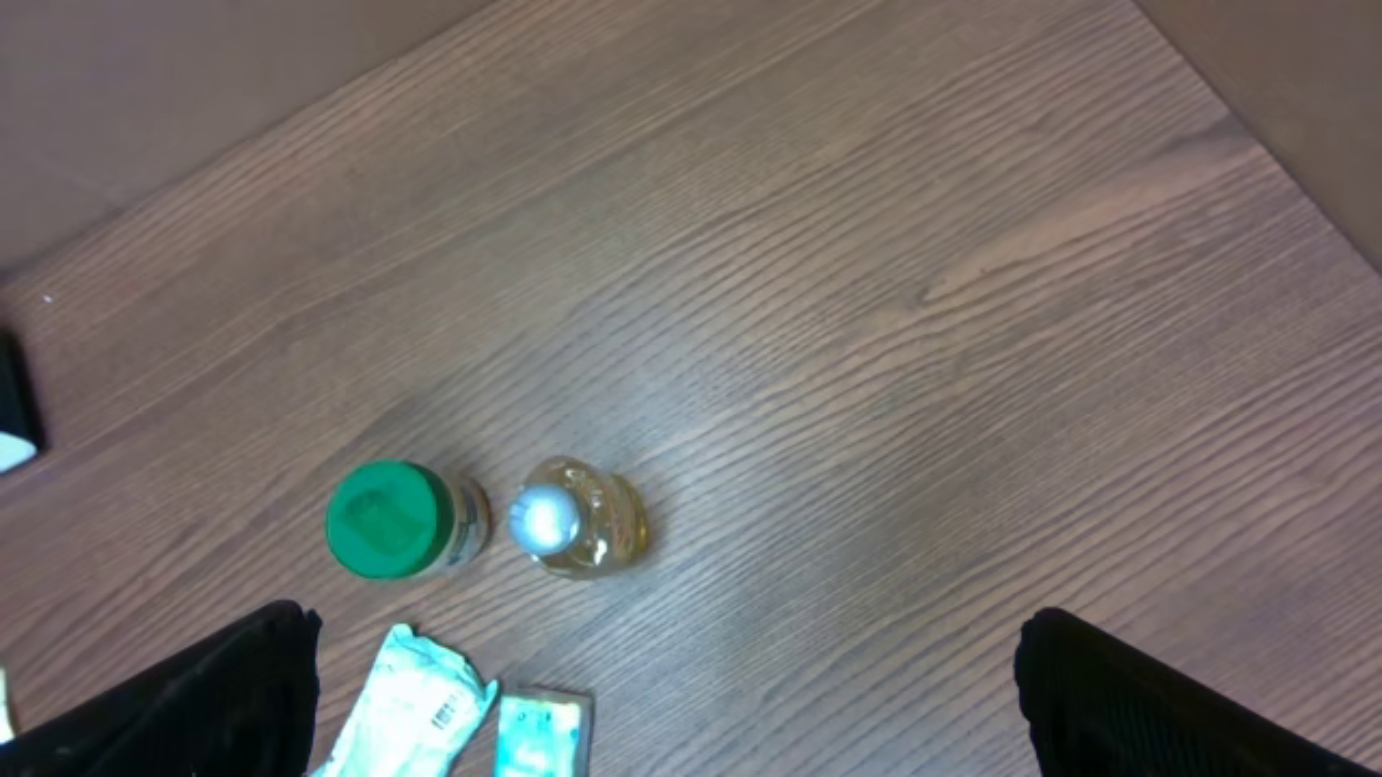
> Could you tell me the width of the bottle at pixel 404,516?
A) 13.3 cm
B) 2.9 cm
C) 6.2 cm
C)
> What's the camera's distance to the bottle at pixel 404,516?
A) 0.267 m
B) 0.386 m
B)
